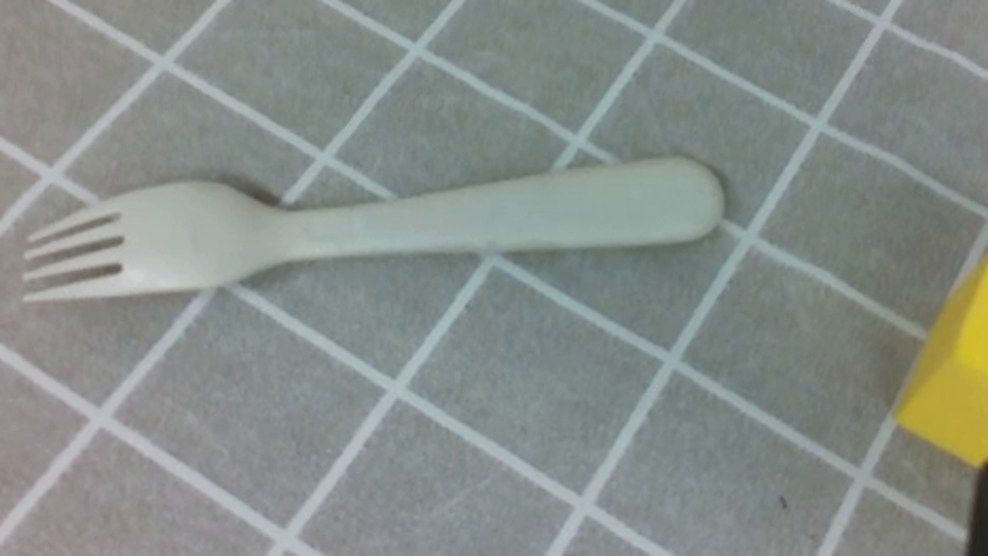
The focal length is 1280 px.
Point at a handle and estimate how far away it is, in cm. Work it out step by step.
Pixel: (665, 201)
Opposite edges: (291, 228), (721, 197)
Apparent size = √((721 - 291)² + (228 - 197)²) = 431 px
Actual size ≈ 9.9 cm
Distance from the camera = focal length × actual size / apparent size = 1280 × 9.9 / 431 = 29.4 cm
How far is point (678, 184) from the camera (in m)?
0.299
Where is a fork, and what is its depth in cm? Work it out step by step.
Pixel: (185, 235)
Opposite edges: (28, 249), (722, 193)
Apparent size = √((722 - 28)² + (249 - 193)²) = 696 px
Actual size ≈ 15.6 cm
Distance from the camera = focal length × actual size / apparent size = 1280 × 15.6 / 696 = 28.7 cm
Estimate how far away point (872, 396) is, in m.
0.287
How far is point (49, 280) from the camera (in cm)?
28.0
